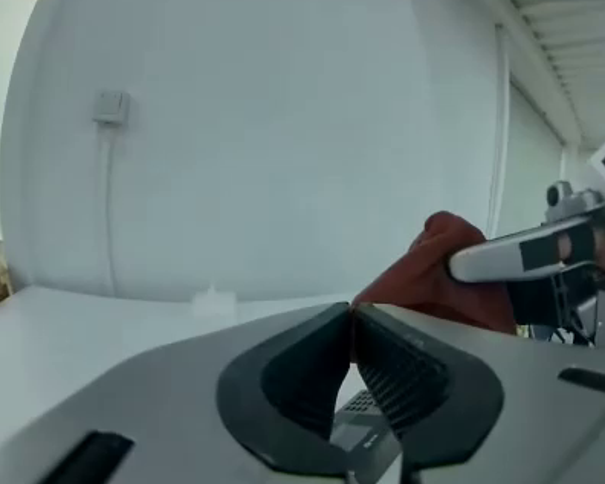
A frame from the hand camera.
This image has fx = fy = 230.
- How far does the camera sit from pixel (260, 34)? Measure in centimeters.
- 51.4 centimeters
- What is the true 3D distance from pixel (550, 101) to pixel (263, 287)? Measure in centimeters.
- 373.6 centimeters
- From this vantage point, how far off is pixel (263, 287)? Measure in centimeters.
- 75.0 centimeters
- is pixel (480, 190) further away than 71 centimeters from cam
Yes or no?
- yes
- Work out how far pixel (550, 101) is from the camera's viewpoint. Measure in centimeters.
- 149.8 centimeters
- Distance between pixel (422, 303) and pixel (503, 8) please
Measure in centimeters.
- 205.3 centimeters
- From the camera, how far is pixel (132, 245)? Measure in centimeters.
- 60.2 centimeters
